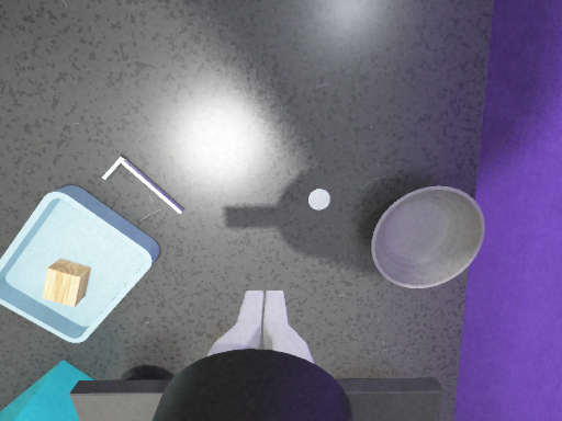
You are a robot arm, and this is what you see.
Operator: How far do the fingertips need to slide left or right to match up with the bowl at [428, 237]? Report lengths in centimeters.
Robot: 14.8 right
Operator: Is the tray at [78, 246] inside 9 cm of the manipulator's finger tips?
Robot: No.
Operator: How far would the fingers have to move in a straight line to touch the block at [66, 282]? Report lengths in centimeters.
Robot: 21.0
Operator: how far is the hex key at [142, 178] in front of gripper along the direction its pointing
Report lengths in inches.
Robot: 4.3
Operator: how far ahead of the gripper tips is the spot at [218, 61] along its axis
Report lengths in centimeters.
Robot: 11.8
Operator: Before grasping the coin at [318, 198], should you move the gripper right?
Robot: Yes.
